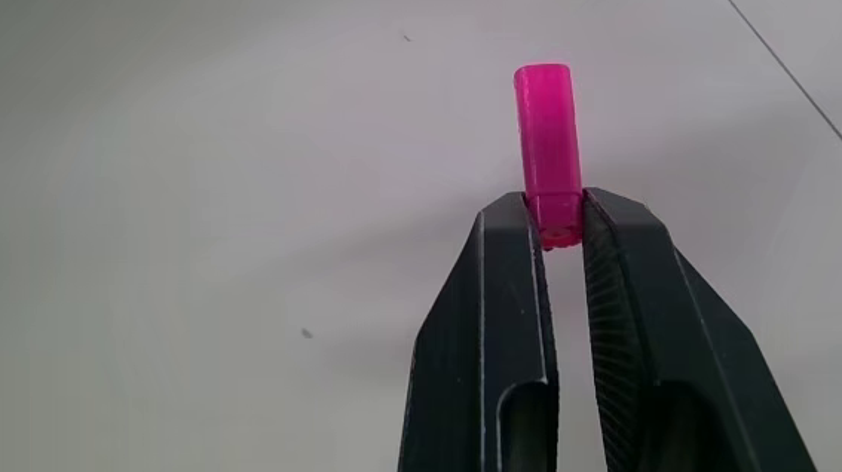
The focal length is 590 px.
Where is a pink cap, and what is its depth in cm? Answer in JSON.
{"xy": [542, 86], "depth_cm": 10.1}
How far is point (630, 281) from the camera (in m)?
0.07
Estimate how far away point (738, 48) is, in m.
0.24
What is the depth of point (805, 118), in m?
0.23
